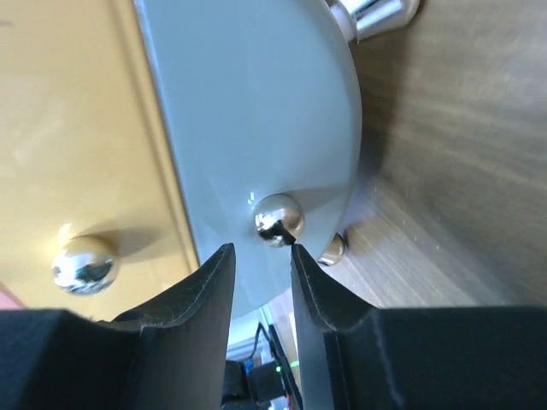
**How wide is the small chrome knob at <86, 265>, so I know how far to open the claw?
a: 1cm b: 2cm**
b: 2cm

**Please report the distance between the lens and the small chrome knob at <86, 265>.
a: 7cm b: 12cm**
b: 12cm

